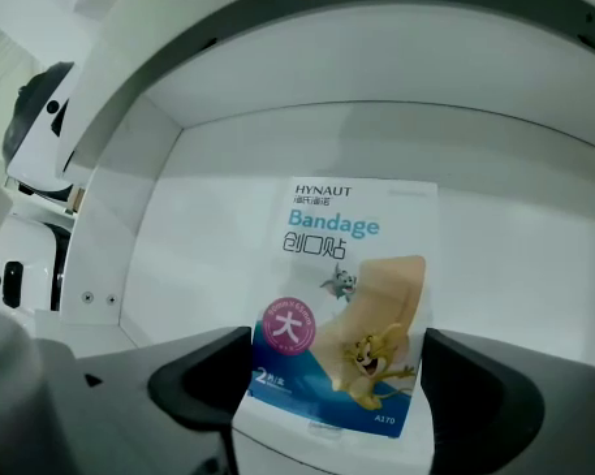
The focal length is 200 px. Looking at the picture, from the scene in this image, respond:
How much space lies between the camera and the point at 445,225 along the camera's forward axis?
101 millimetres

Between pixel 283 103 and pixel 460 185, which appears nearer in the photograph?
pixel 460 185

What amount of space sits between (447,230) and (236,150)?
197mm

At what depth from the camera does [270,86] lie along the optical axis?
0.519ft

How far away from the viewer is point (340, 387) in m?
0.067

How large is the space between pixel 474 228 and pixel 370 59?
0.467 ft

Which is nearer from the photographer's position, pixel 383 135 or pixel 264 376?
pixel 264 376

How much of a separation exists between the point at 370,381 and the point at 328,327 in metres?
0.028

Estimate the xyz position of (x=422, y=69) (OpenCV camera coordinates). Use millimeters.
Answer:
(86, -125, 98)

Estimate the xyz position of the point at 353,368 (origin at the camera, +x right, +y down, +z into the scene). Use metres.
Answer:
(0.021, 0.053, 0.068)

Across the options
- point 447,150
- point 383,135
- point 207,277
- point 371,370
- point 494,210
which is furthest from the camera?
point 207,277

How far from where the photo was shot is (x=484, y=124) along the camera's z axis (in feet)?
0.326

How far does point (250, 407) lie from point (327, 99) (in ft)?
0.865

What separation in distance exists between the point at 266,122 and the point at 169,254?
163 mm

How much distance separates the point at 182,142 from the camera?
0.239 metres

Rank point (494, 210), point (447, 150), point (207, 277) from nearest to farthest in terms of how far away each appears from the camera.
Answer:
point (494, 210) < point (447, 150) < point (207, 277)

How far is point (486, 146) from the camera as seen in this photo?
9.7cm

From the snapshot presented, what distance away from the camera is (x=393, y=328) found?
2.72 inches

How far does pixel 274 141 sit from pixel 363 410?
0.198 metres

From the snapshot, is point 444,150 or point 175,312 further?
point 175,312

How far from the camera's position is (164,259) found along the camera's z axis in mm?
192

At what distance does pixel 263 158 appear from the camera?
17.1cm

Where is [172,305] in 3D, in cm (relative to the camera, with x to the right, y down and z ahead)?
(-12.1, 6.4, 17.3)
